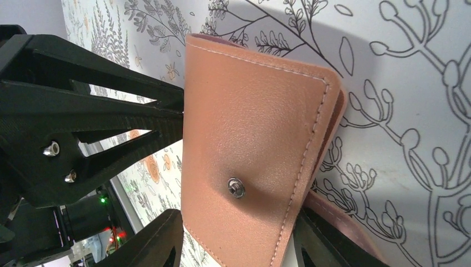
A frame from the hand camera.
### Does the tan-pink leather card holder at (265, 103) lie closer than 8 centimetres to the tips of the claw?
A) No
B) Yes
B

